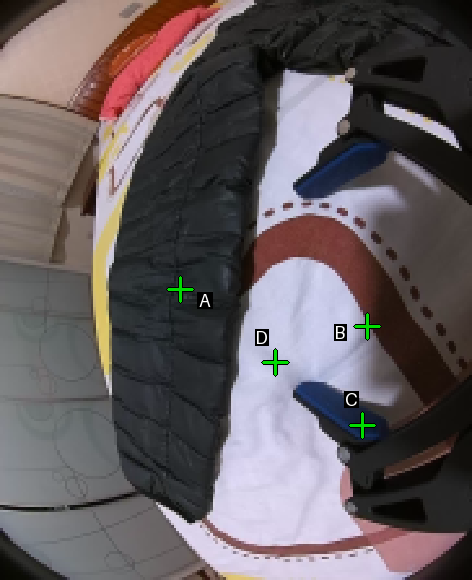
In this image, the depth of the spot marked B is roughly 83 mm.
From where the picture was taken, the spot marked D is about 109 mm away.
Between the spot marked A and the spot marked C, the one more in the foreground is the spot marked C.
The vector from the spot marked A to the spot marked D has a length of 74 mm.
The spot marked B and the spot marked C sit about 41 mm from each other.
